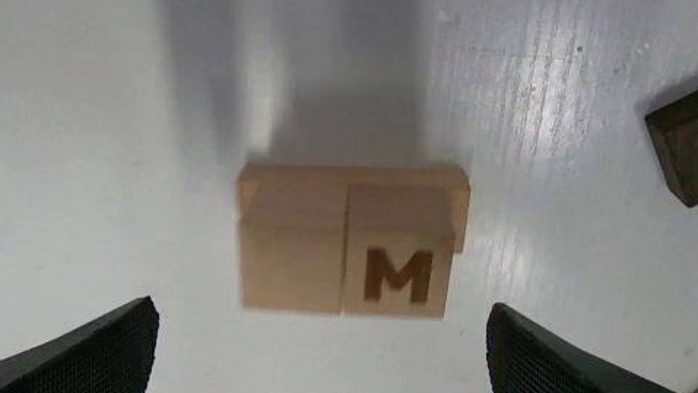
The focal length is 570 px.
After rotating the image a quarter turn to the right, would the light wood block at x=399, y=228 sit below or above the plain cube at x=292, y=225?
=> below
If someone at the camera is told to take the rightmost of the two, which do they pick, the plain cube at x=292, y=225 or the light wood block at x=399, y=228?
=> the light wood block
